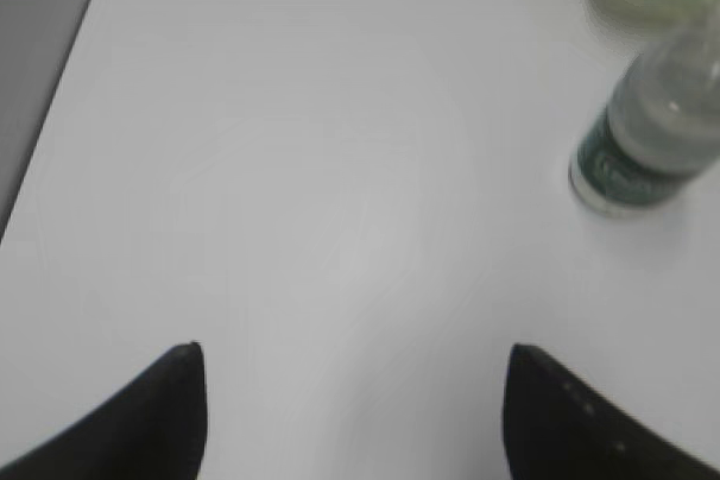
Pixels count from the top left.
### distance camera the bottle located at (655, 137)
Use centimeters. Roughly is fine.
26

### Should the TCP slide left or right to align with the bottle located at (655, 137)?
right

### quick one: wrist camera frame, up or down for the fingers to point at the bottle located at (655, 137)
up

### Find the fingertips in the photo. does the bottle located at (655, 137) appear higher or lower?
higher

